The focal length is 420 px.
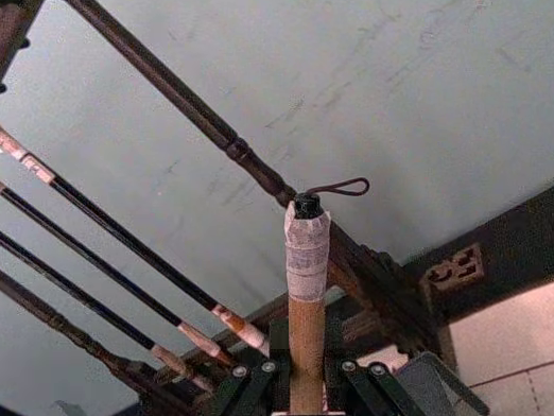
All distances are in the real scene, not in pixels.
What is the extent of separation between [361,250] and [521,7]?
189mm

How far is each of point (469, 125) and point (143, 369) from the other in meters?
0.350

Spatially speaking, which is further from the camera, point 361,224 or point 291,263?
point 361,224

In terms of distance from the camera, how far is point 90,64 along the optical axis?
35.6cm

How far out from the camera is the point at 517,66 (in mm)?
283

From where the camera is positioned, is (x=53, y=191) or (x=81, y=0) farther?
(x=53, y=191)

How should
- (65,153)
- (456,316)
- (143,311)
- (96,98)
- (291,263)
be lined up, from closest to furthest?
(291,263) → (456,316) → (96,98) → (65,153) → (143,311)

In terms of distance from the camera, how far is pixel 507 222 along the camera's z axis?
33.5 cm

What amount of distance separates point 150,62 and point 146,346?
22.7cm

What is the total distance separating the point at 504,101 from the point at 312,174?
161mm

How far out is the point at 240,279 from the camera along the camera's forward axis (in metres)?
0.477

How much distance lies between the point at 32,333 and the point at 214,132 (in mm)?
597

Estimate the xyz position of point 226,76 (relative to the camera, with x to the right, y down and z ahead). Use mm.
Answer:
(-40, -106, 335)

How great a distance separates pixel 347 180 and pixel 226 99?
0.126 metres

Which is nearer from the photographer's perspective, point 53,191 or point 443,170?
point 443,170

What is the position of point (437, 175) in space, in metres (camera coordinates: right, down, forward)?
(0.135, -0.027, 0.346)

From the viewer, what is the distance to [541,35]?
0.269 metres

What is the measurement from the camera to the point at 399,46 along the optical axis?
0.293 meters

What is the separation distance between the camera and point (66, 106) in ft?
1.271

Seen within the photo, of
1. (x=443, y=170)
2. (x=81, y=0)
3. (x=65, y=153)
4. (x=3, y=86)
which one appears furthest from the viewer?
(x=65, y=153)

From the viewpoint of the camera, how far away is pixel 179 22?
316 mm

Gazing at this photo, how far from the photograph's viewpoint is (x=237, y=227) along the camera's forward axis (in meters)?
0.430

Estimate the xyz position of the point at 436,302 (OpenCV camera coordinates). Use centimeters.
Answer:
(12.1, 7.2, 31.3)
